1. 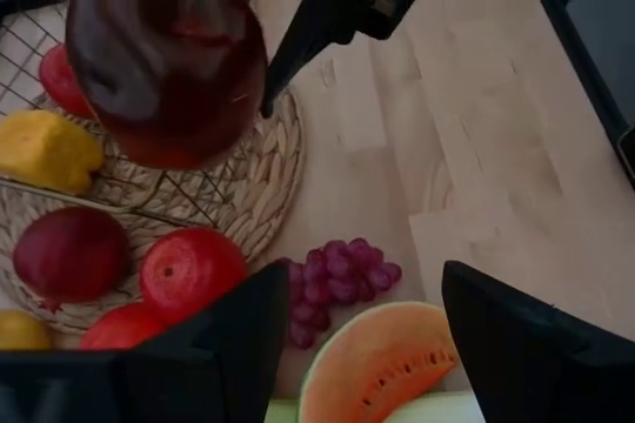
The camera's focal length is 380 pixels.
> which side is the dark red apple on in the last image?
left
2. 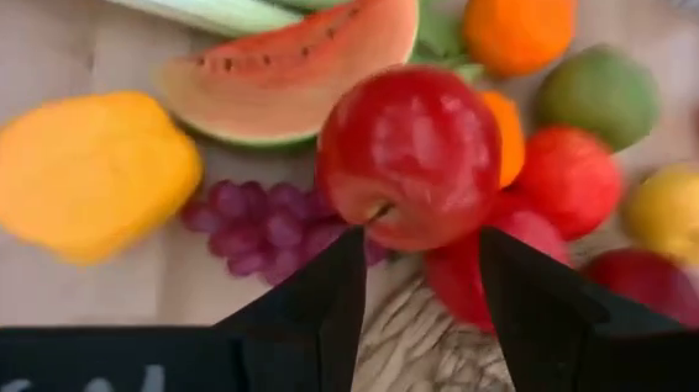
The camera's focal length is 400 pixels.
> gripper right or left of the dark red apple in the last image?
left
